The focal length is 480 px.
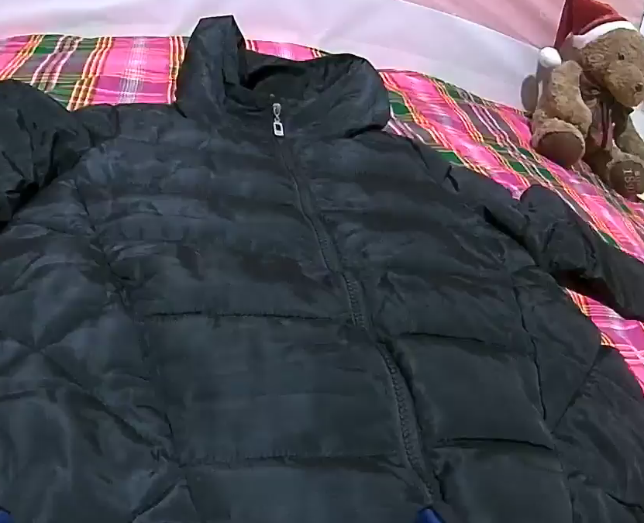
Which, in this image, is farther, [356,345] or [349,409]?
[356,345]

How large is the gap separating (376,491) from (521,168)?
0.733 meters

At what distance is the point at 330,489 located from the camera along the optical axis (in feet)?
0.605

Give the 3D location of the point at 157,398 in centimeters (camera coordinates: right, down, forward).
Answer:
(-7.1, 5.9, 19.3)

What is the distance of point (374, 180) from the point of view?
46.4cm

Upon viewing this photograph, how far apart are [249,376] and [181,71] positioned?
44.6cm

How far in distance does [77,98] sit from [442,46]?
0.776 metres

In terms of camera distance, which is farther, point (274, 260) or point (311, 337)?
point (274, 260)

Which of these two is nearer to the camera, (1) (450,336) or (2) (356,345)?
(2) (356,345)

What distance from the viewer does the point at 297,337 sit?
0.249 metres

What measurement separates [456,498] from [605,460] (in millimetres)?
136

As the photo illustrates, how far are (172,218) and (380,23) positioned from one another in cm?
81.8

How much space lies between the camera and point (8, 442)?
0.150 meters

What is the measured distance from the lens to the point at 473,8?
0.927 metres

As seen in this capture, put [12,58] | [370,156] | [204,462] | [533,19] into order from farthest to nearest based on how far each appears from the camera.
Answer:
[533,19], [12,58], [370,156], [204,462]

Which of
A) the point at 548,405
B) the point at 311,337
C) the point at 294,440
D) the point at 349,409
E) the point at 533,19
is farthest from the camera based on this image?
the point at 533,19

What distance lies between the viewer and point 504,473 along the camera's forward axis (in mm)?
220

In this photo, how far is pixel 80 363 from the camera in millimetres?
194

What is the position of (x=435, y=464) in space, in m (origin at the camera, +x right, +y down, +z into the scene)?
(0.058, 0.094, 0.212)

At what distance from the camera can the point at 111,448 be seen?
0.545 feet

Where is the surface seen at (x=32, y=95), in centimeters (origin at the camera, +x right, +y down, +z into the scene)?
(-23.8, -16.1, 34.6)

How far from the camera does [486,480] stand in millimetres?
212

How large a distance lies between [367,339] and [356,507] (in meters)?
0.103
